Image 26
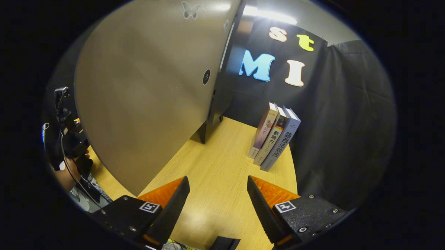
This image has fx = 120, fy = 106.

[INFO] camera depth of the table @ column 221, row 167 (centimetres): 39
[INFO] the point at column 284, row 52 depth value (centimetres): 73
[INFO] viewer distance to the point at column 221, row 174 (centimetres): 36
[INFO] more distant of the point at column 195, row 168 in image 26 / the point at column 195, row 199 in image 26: point at column 195, row 168 in image 26
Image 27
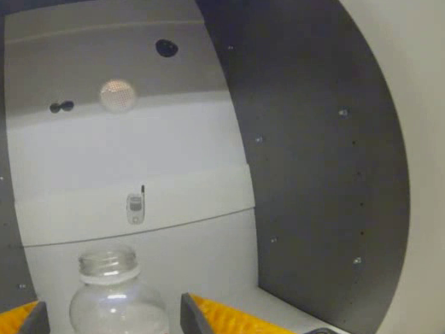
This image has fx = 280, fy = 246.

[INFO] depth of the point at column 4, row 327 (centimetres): 8
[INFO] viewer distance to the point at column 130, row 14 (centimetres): 41
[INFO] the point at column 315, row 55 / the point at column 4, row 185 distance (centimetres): 42
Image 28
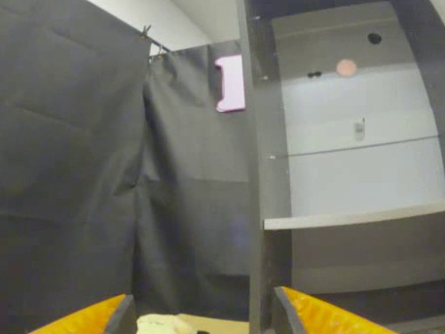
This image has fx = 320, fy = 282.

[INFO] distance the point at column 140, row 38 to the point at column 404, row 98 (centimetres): 133
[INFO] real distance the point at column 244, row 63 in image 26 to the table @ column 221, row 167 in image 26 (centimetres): 86
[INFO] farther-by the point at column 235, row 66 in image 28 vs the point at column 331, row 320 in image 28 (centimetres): 123
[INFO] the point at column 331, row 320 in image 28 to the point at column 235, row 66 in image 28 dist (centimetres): 136
